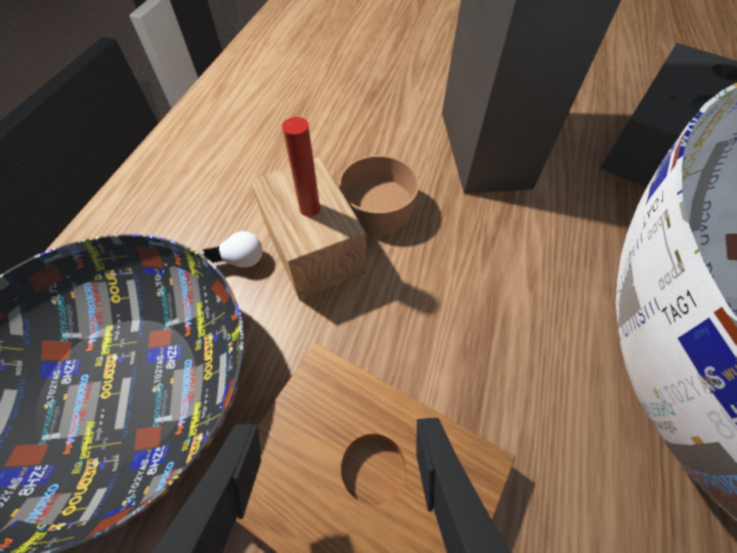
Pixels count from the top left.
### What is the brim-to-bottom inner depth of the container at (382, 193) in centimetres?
2.2

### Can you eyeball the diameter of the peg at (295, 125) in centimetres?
1.4

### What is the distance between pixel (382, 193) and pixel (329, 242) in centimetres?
9.5

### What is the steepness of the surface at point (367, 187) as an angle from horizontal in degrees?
0

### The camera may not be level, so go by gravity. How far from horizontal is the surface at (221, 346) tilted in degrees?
40

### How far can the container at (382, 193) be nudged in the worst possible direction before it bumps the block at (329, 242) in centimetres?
0.5

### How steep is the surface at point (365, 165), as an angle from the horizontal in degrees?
88

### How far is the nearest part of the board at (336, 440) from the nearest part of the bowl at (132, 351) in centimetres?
1.6

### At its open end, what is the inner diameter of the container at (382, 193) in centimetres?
5.6

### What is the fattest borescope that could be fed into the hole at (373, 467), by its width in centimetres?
3.3

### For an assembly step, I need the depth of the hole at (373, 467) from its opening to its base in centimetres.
1.2

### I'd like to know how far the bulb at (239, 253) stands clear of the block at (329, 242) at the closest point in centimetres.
0.8

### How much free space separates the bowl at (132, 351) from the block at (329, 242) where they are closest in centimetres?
3.5

